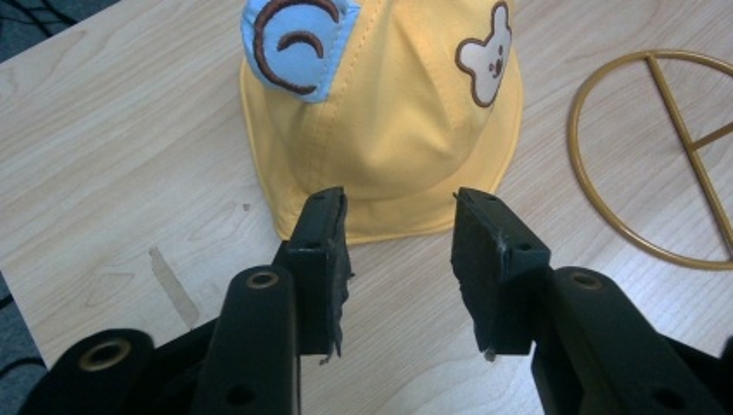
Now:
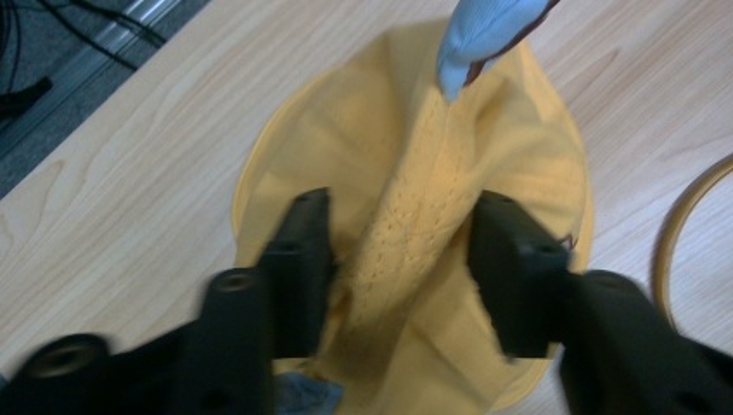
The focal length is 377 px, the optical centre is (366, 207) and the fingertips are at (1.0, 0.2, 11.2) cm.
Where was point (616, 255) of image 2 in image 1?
[540, 121]
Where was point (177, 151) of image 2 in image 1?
[196, 30]
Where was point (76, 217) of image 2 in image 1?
[89, 73]
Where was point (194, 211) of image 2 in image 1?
[203, 75]
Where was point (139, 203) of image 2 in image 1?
[153, 66]
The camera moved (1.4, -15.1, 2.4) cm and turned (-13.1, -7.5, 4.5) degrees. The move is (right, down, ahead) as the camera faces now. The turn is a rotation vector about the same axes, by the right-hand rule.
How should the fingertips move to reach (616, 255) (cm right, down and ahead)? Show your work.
Same point in image 1: (540, 121)
Lens distortion: small
Corrected for the turn = (540, 121) rotated by (13.1, 7.5, -4.5) degrees = (612, -6)
Parallax in y = -6 − 255 = -261 px
Pixels from centre = -6 − 207 = -213 px
Depth = (focal length × move down − pixels from centre × move ahead) ÷ parallax = (377 × (-15.1) − (-213) × 2.4) ÷ (-261) = (-5692.7 − (-511.2)) ÷ (-261) = -5181.5 ÷ (-261) = 19.9 cm
Right of the camera ≈ 13.4 cm
Down from the camera ≈ 2.5 cm
Offset = (right, down, depth) − fingertips = (13.4, 2.5, 19.9) − (1.0, 0.2, 11.2) = (12.4, 2.3, 8.7) cm
Between the fingers? no
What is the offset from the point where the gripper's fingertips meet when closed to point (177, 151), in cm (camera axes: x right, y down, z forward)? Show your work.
Same point in image 1: (196, 30)
Lens distortion: small
Corrected for the turn = (196, 30) rotated by (13.1, 7.5, -4.5) degrees = (216, -62)
Parallax in y = -62 − 151 = -213 px
Pixels from centre = -62 − 207 = -269 px
Depth = (focal length × move down − pixels from centre × move ahead) ÷ parallax = (377 × (-15.1) − (-269) × 2.4) ÷ (-213) = (-5692.7 − (-645.6)) ÷ (-213) = -5047.1 ÷ (-213) = 23.7 cm
Right of the camera = (x − centre x) × depth ÷ focal length = (177 − 366) × 23.7 ÷ 377 = -11.9 cm
Down from the camera = (y − centre y) × depth ÷ focal length = (151 − 207) × 23.7 ÷ 377 = -3.5 cm
Offset = (right, down, depth) − fingertips = (-11.9, -3.5, 23.7) − (1.0, 0.2, 11.2) = (-12.9, -3.7, 12.5) cm
Between the fingers? no
